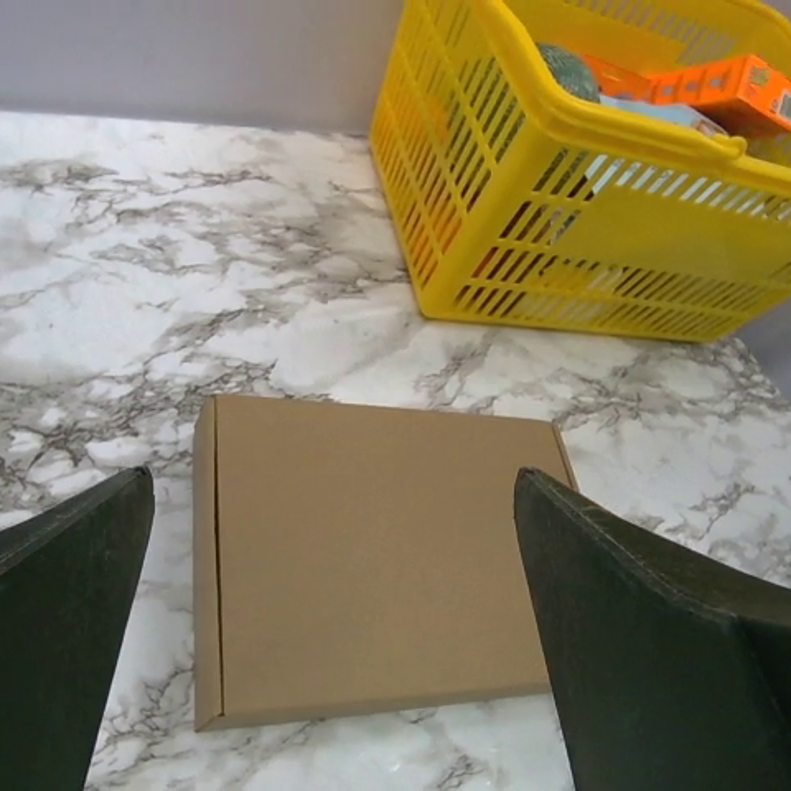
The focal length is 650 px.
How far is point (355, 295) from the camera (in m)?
0.575
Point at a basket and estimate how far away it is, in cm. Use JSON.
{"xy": [549, 210], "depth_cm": 47.0}
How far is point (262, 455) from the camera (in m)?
0.383
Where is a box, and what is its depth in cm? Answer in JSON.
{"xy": [360, 585], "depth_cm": 36.2}
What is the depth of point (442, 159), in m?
0.528
